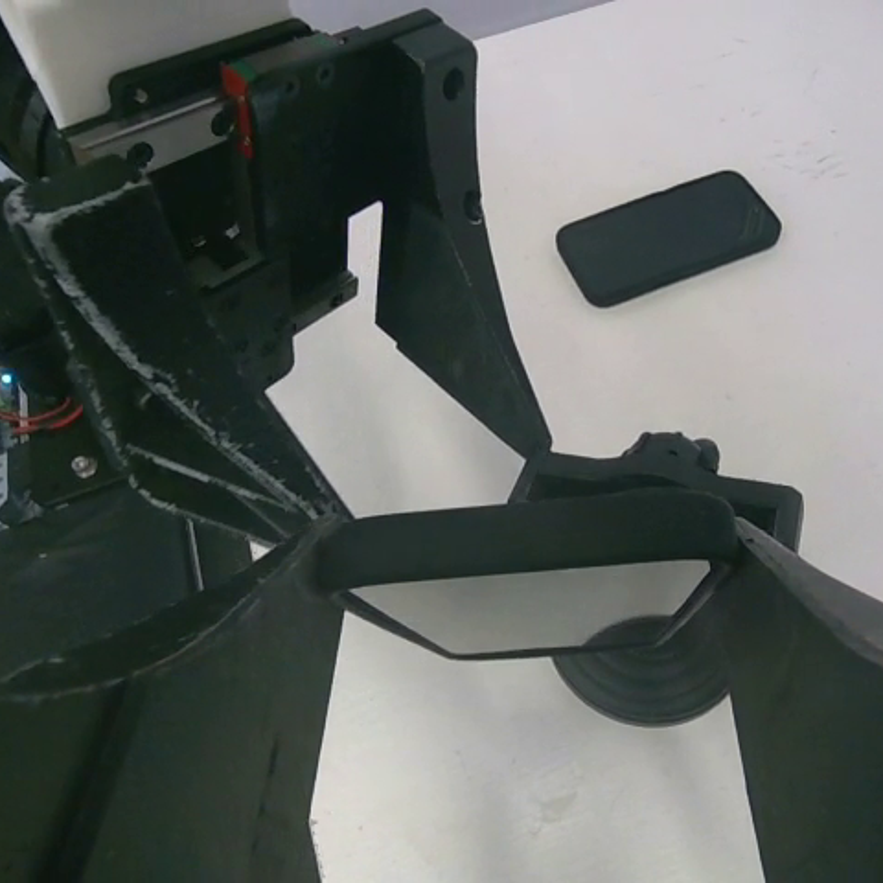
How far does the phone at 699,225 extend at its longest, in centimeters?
15.2 cm

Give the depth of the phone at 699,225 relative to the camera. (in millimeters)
508 mm

